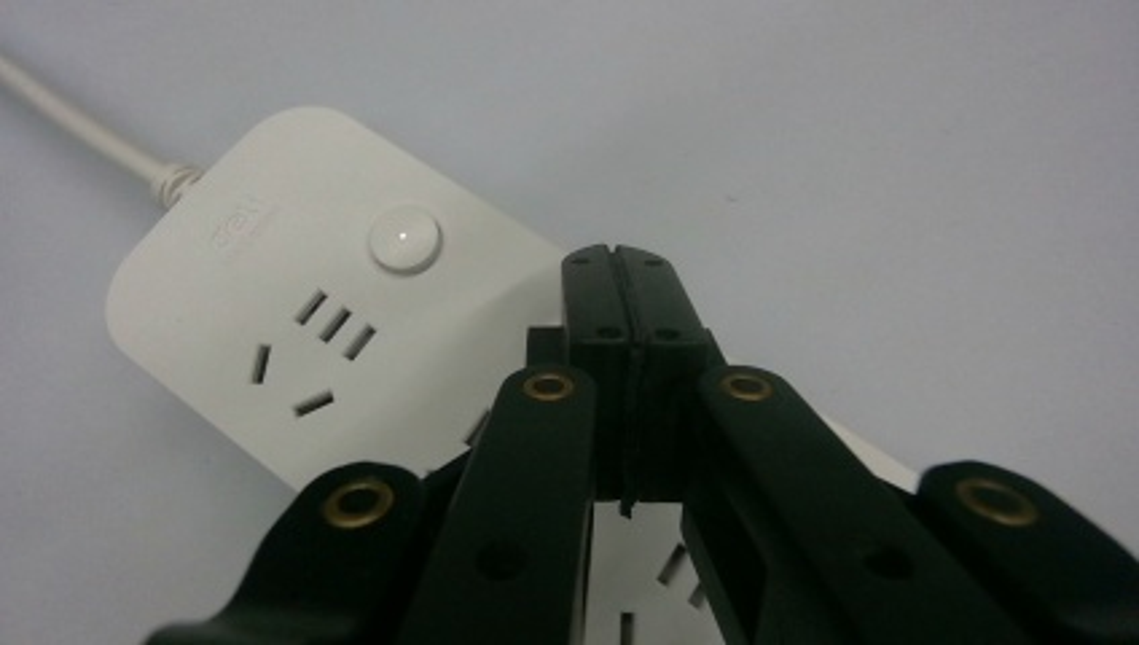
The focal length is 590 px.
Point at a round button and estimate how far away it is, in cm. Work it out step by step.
Pixel: (404, 237)
Opposite edges: (369, 239), (441, 239)
Size in the image = 441 - 369 = 72 px
True size ≈ 1.5 cm
Distance = focal length * true size / size in the image = 590 * 1.5 / 72 = 12.3 cm
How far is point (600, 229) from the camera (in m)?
0.158
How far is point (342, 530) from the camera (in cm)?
5.7
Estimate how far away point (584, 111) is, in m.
0.169
